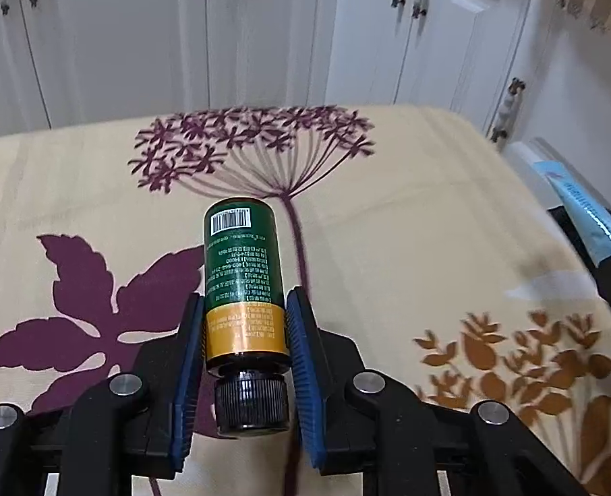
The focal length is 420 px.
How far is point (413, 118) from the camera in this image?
31.1 cm

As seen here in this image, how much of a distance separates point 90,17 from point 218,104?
437mm

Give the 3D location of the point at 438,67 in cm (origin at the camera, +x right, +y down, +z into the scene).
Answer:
(26.7, -33.8, 71.9)

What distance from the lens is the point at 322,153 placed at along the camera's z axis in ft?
0.88

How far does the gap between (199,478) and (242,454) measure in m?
0.02

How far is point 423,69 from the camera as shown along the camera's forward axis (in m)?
0.76

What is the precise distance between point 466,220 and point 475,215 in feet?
0.03

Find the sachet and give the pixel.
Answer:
(591, 215)

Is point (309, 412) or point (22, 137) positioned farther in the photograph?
point (22, 137)

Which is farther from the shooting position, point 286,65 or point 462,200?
point 286,65

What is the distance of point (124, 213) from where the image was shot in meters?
0.21

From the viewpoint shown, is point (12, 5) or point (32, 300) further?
point (12, 5)

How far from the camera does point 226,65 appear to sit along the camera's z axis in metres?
0.99

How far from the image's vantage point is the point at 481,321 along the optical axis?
0.639 ft

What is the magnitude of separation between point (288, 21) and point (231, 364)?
3.441ft

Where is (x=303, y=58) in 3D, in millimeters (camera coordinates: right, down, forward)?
(4, -523, 1068)

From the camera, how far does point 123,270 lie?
0.19 m

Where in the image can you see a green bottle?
(242, 270)

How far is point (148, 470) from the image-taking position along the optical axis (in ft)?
0.22
